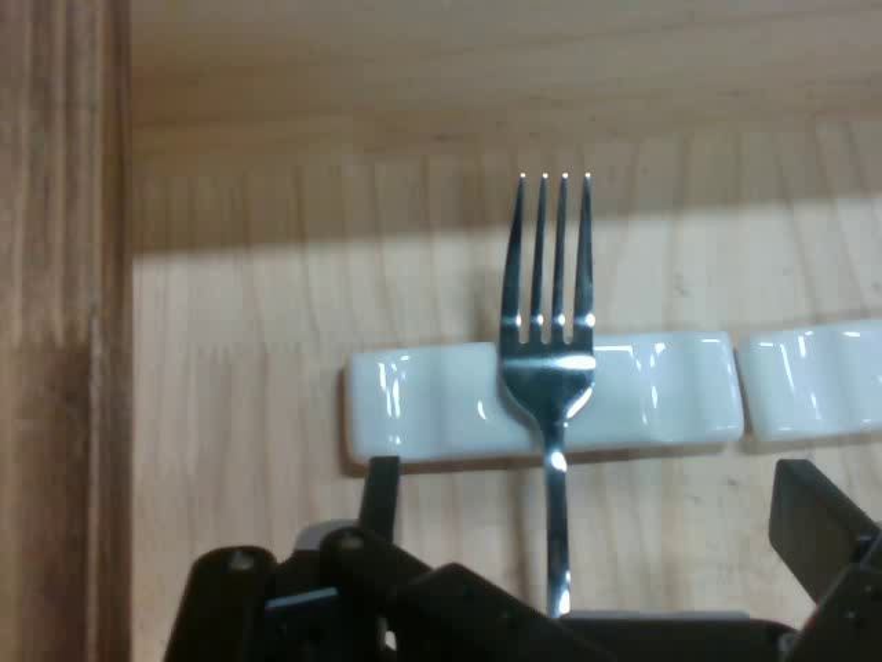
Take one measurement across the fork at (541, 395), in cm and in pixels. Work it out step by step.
Actual span ≈ 2.3 cm
Opposite edges: (510, 395), (590, 395)
Span in pixels = 590 - 510 = 80 px
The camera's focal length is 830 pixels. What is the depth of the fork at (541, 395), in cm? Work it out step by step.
Depth = focal length × actual span / span in pixels = 830 × 2.3 / 80 = 23.9 cm
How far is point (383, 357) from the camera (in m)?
0.246
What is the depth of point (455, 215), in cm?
27.2
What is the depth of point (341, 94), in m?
0.240
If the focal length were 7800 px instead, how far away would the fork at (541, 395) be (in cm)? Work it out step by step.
Depth = focal length × actual span / span in pixels = 7800 × 2.3 / 80 = 224.2 cm
